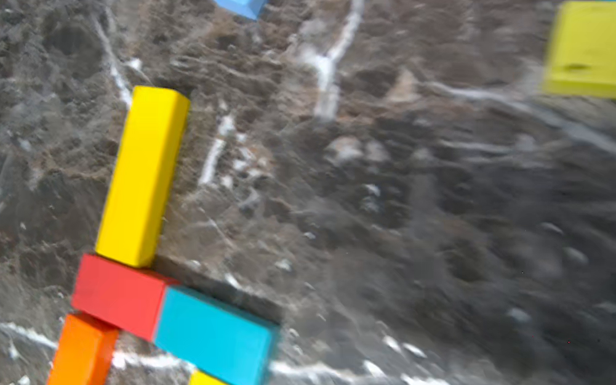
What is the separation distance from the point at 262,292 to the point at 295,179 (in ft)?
0.180

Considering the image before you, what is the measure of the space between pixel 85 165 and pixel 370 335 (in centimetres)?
19.6

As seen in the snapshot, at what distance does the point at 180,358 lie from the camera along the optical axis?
209 mm

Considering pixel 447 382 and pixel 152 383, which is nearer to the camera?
pixel 447 382

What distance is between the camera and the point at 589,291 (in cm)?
16.4

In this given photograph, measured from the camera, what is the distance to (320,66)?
0.700ft

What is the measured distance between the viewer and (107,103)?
25.3cm

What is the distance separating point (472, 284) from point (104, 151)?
0.703 feet

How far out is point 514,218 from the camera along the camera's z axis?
17.5cm

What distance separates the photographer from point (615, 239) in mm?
164

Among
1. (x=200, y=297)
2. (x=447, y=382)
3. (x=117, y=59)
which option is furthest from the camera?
(x=117, y=59)

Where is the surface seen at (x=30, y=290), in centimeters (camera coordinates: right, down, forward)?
(-18.0, 5.9, 24.9)

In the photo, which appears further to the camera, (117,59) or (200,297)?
(117,59)

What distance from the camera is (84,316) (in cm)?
22.0

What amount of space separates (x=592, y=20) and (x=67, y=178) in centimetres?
27.7

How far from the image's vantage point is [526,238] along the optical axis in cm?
17.3

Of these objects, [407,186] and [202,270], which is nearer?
[407,186]

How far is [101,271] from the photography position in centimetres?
21.6

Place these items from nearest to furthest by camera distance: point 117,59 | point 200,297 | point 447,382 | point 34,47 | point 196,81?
point 447,382
point 200,297
point 196,81
point 117,59
point 34,47

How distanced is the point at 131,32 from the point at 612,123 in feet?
0.822

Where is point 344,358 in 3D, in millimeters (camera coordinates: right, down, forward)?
(16, 70, 184)

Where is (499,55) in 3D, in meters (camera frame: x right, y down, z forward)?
(0.079, -0.053, 0.188)

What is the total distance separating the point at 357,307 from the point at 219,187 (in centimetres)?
9.2
